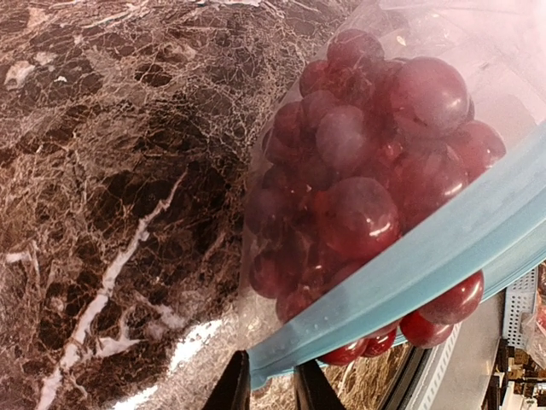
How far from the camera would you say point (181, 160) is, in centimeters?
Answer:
14
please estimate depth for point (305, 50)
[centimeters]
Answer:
21
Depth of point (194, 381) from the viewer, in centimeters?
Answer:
12
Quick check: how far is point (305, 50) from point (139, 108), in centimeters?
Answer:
15
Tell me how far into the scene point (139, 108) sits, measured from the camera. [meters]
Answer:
0.13
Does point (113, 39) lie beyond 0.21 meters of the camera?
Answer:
no
